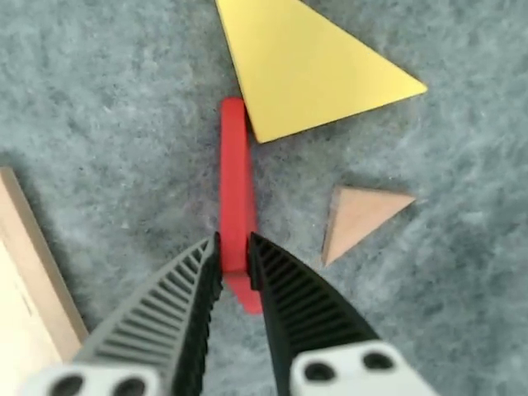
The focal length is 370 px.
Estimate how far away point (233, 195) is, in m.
0.12
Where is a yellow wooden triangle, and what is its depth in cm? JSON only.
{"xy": [305, 63], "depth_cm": 12.4}
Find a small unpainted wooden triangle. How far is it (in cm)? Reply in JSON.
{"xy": [359, 215], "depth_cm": 14.8}
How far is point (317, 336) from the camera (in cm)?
8.2
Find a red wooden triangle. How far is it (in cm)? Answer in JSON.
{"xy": [236, 190], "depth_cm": 12.0}
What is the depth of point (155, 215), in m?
0.14
